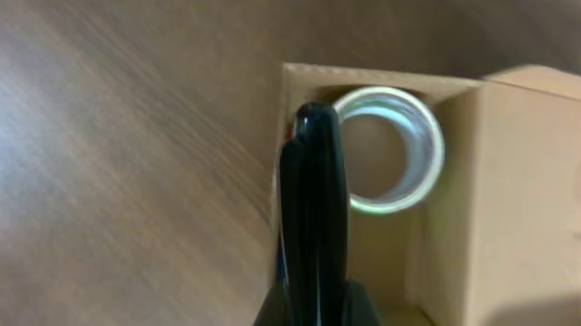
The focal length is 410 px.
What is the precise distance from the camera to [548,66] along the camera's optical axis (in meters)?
0.364

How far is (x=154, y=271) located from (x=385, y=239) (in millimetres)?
207

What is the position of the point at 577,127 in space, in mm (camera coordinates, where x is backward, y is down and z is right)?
(-328, -30, 245)

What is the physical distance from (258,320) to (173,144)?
31.7cm

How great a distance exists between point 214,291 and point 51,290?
14.3cm

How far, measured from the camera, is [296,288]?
8.2cm

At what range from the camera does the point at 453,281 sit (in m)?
0.320

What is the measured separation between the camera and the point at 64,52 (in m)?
0.375

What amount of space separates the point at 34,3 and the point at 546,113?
0.452m

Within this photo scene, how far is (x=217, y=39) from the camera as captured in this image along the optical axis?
14.66 inches

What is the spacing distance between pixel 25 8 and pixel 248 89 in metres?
0.211

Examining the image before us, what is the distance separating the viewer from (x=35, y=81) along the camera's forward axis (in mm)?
376

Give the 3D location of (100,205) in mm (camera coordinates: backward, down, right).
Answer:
(-374, 38, -167)

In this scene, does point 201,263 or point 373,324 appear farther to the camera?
point 201,263

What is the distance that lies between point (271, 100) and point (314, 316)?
30.2cm

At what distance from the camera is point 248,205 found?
1.217 feet

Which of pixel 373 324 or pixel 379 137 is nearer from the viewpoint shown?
pixel 373 324

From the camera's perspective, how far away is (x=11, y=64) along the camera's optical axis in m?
0.376

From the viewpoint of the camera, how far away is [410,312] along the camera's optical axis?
35.1cm

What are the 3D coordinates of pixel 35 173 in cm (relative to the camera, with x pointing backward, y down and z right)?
(-37.6, 0.9, -22.3)

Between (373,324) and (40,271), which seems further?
(40,271)
